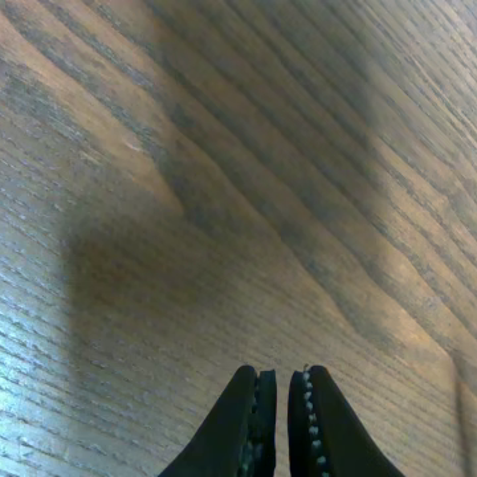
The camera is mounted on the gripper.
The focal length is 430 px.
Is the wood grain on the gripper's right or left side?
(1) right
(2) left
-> 2
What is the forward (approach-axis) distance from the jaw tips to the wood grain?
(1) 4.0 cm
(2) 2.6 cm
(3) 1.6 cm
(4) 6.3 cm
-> 4
